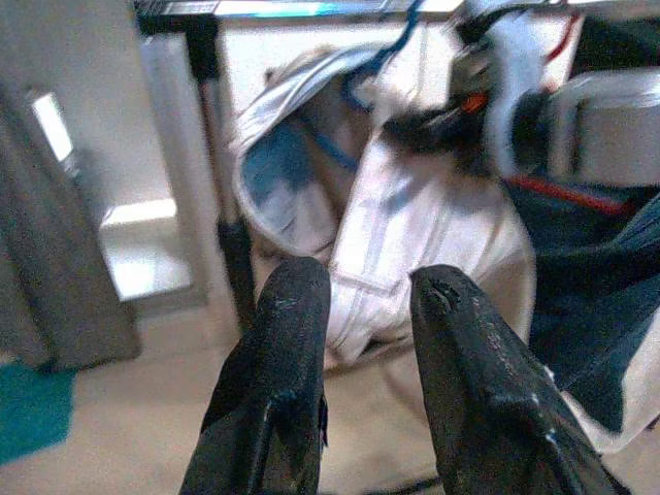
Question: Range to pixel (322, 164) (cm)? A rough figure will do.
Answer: 43 cm.

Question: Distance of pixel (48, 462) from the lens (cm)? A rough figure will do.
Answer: 87 cm.

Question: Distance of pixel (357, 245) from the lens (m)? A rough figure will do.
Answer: 0.32 m.

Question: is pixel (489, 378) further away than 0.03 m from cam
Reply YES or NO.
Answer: YES.

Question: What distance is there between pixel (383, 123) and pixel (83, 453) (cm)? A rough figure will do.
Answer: 96 cm.

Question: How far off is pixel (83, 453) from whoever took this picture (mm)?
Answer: 883 mm.

